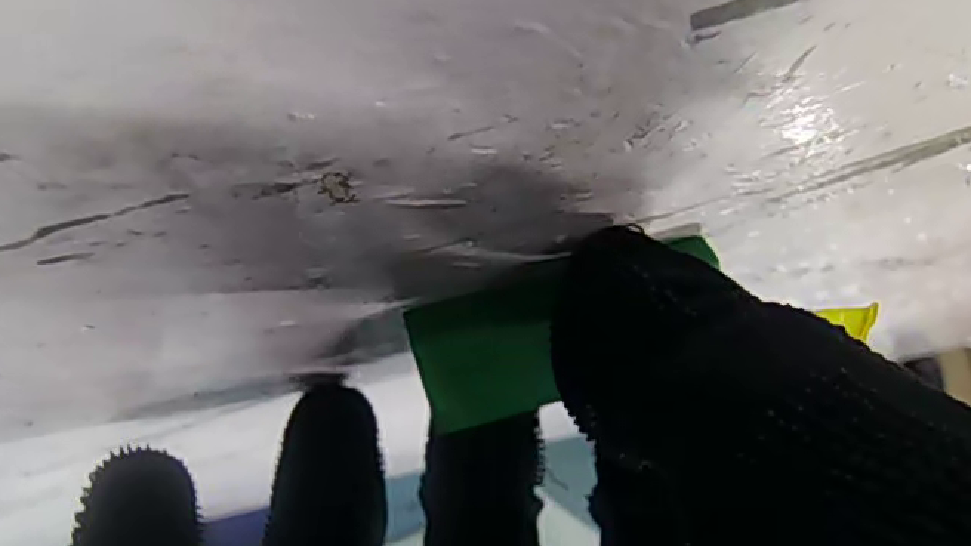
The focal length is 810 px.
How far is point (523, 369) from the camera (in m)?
0.098
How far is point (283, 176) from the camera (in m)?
0.067
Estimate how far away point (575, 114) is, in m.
0.070
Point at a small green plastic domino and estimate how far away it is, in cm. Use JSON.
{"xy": [480, 360], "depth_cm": 9.7}
